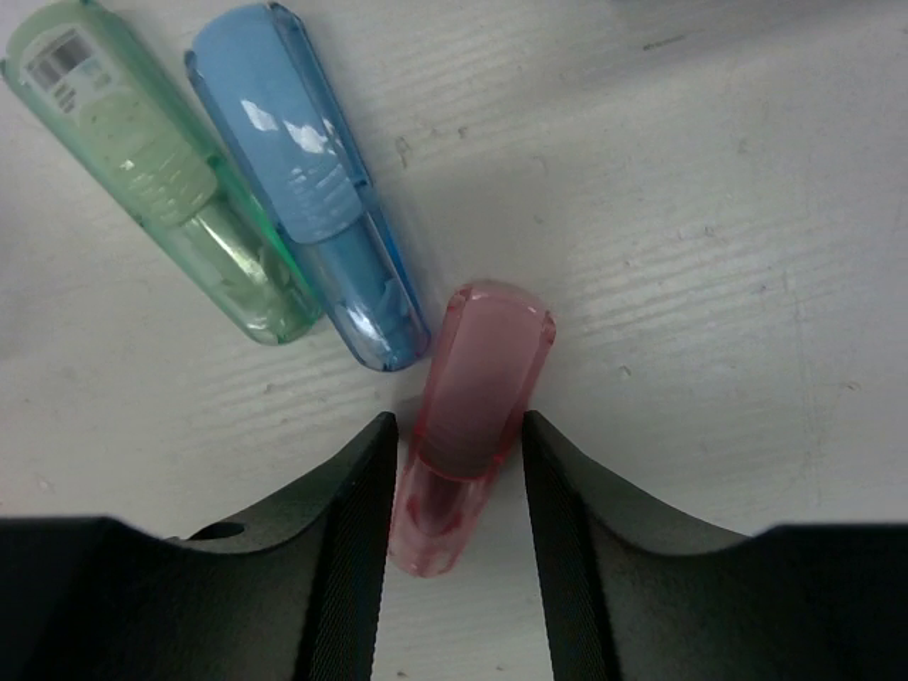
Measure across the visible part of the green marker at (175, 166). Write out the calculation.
True size ≈ 2.6 cm
Endpoints: (128, 211), (208, 135)
Size in the image = √((208 - 128)² + (211 - 135)²) = 110 px
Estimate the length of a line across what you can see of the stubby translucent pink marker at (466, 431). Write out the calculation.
True size ≈ 2.6 cm
Endpoints: (419, 418), (513, 444)
Size in the image = √((513 - 419)² + (444 - 418)²) = 98 px
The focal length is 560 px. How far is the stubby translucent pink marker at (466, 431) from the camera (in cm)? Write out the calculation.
Depth = focal length × true size / size in the image = 560 × 2.6 / 98 = 14.9 cm
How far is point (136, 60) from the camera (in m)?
0.125
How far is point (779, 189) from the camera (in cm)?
13.1
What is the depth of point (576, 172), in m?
0.132
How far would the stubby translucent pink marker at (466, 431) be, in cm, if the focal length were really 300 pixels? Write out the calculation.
Depth = focal length × true size / size in the image = 300 × 2.6 / 98 = 8.0 cm
